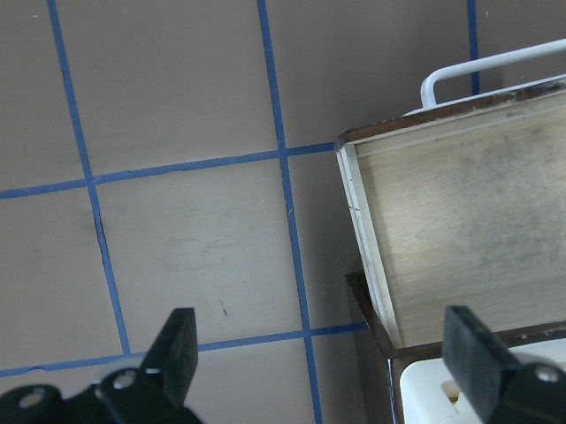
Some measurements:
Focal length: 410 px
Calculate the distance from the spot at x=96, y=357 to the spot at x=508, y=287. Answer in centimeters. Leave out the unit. 50.4
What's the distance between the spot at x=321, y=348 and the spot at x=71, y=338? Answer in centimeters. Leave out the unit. 32.9
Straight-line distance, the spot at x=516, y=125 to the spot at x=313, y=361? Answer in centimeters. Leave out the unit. 37.2
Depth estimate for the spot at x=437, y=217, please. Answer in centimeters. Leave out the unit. 39.9
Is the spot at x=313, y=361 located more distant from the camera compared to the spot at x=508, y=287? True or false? True
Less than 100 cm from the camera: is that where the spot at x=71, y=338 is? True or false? True
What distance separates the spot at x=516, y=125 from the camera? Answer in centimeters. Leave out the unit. 39.6
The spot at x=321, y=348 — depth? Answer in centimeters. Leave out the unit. 54.7
